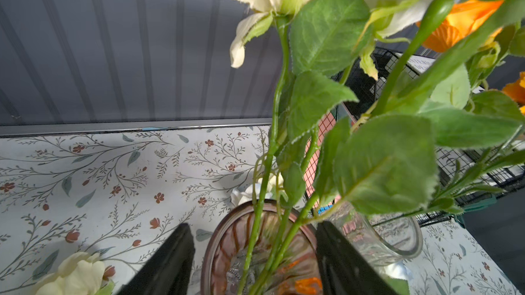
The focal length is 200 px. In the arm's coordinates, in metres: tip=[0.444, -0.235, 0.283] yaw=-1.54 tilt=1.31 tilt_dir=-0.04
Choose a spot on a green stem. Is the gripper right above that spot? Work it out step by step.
Green stem: pixel (281, 21)
Where the gripper would land: (229, 268)
Gap right in the image ≈ 0.003 m
Gap up in the image ≈ 0.096 m
Image right, in the arm's axes = (cos(yaw), sin(yaw)) = (cos(-1.54), sin(-1.54)) = (0.031, -1.000)
Image up, in the arm's axes = (-sin(yaw), cos(yaw)) = (1.000, 0.031)
Move = gap right × image right + gap up × image up = 0.003 × (0.031, -1.000) + 0.096 × (1.000, 0.031) = (0.096, 0.000) m
Goal = tip + move = (0.444, -0.235) + (0.096, 0.000) = (0.540, -0.235) m
Distance to move = √(0.096² + 0.000²) = 0.096 m
Lined up (within 0.02 m)? 0.096 ≥ 0.02, so no
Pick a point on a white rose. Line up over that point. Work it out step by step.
White rose: pixel (77, 277)
Where the gripper would land: (229, 268)
Gap right in the image ≈ -0.152 m
Gap up in the image ≈ 0.016 m (measured parallel to the ground, though from here the point appears below the landing spot)
Image right, in the arm's axes = (cos(yaw), sin(yaw)) = (cos(-1.54), sin(-1.54)) = (0.031, -1.000)
Image up, in the arm's axes = (-sin(yaw), cos(yaw)) = (1.000, 0.031)
Move = gap right × image right + gap up × image up = -0.152 × (0.031, -1.000) + 0.016 × (1.000, 0.031) = (0.011, 0.152) m
Goal = tip + move = (0.444, -0.235) + (0.011, 0.152) = (0.455, -0.083) m
Distance to move = √(0.011² + 0.152²) = 0.152 m
Lined up already (within 0.02 m)? 0.152 ≥ 0.02, so no
